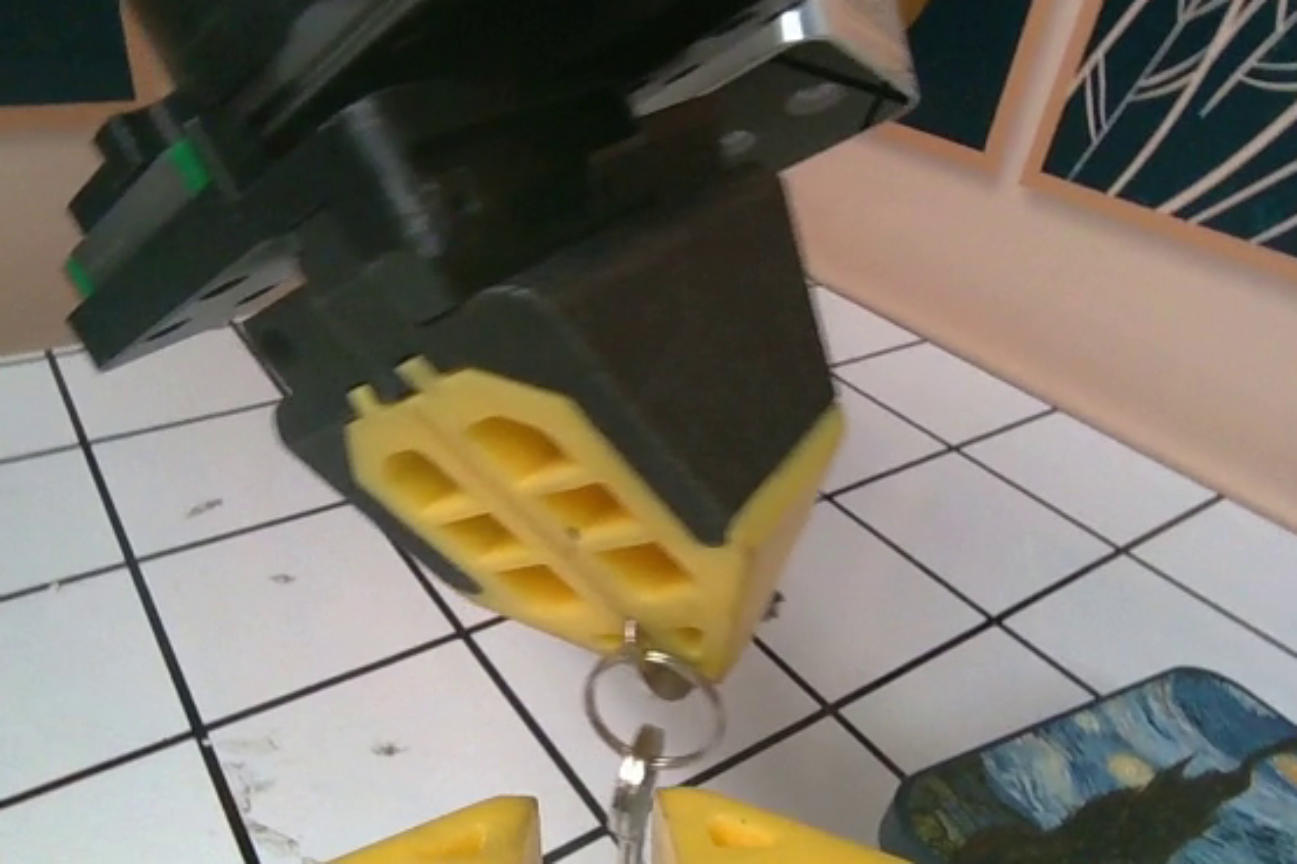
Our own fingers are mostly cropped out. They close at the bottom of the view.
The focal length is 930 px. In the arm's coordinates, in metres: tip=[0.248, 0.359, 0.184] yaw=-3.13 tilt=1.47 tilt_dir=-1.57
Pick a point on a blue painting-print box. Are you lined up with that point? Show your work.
Blue painting-print box: at (1153, 816)
Spot straight below the gripper: below the image
Offset right in the image ≈ 0.144 m
Offset up in the image ≈ 0.083 m
Image right, in the arm's axes = (cos(yaw), sin(yaw)) = (cos(-3.13), sin(-3.13)) = (-1.000, -0.012)
Image up, in the arm's axes = (-sin(yaw), cos(yaw)) = (0.012, -1.000)
Move = offset right × image right + offset up × image up = 0.144 × (-1.000, -0.012) + 0.083 × (0.012, -1.000) = (-0.143, -0.085) m
New position = tip + move = (0.248, 0.359) + (-0.143, -0.085) = (0.105, 0.274) m
Length of the move = √((-0.143)² + (-0.085)²) = 0.166 m
Lined up (within 0.02 m)? 0.166 ≥ 0.02, so no
